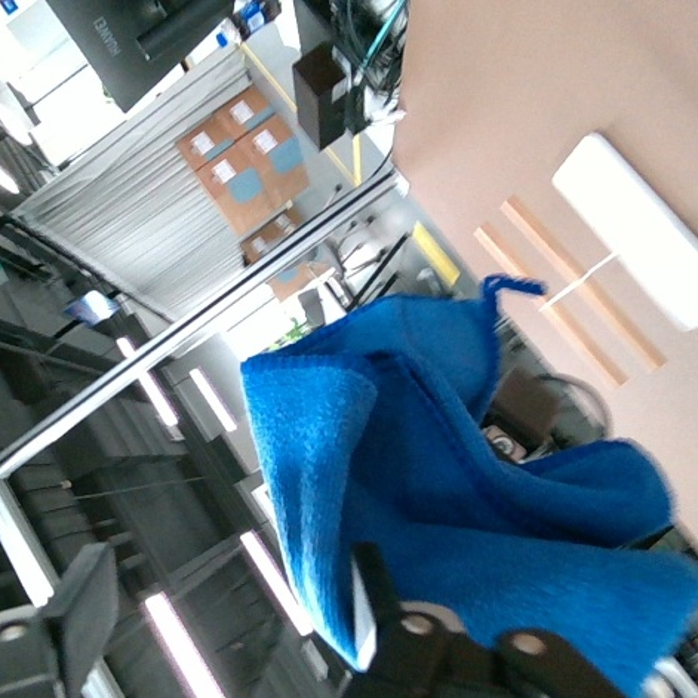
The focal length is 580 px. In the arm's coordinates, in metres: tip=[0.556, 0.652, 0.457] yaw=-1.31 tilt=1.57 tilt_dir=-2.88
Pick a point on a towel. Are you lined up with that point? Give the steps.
Towel: at (368, 411)
Spot straight below the gripper: (312, 513)
Gap right in the picture ≈ -0.013 m (measured parallel to the ground, though from here the point appears right of the landing spot)
Gap up in the picture ≈ -0.008 m (measured parallel to the ground, though from here the point appears above the landing spot)
Picture right, in the arm's axes = (cos(yaw), sin(yaw)) = (cos(-1.31), sin(-1.31)) = (0.258, -0.966)
Picture up, in the arm's axes = (-sin(yaw), cos(yaw)) = (0.966, 0.258)
Move = gap right × picture right + gap up × picture up = -0.013 × (0.258, -0.966) + (-0.008) × (0.966, 0.258) = (-0.011, 0.010) m
New position = tip + move = (0.556, 0.652) + (-0.011, 0.010) = (0.545, 0.662) m
Length of the move = √((-0.011)² + 0.010²) = 0.015 m
Lined up (within 0.02 m)? 0.015 < 0.02, so yes
